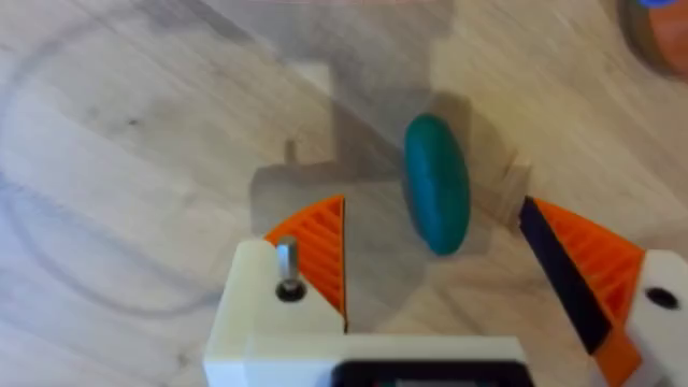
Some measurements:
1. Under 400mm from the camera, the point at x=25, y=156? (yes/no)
Yes
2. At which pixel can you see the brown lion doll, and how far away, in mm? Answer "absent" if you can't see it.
absent
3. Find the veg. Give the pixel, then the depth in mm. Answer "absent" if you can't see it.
x=436, y=184, 225mm
